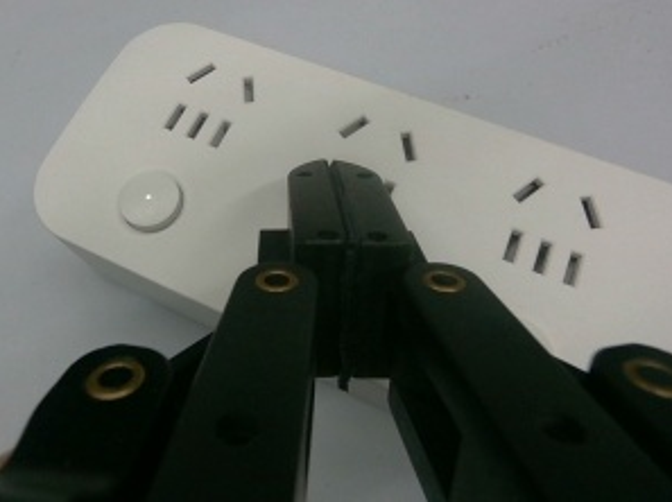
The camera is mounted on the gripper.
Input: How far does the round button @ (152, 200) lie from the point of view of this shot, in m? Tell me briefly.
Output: Looking through the camera, the round button @ (152, 200) is about 0.117 m away.
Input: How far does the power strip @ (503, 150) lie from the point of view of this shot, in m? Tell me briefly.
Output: Looking through the camera, the power strip @ (503, 150) is about 0.119 m away.
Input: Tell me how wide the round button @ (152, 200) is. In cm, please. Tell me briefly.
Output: A grasp on the round button @ (152, 200) requires a jaw opening of about 1.5 cm.
